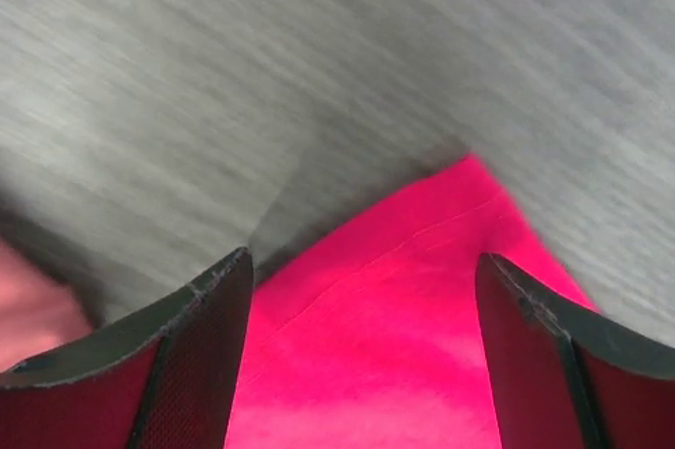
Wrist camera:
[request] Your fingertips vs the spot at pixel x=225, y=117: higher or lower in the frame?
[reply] lower
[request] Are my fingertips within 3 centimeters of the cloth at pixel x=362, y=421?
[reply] no
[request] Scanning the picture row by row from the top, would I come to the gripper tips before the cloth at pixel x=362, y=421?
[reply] yes
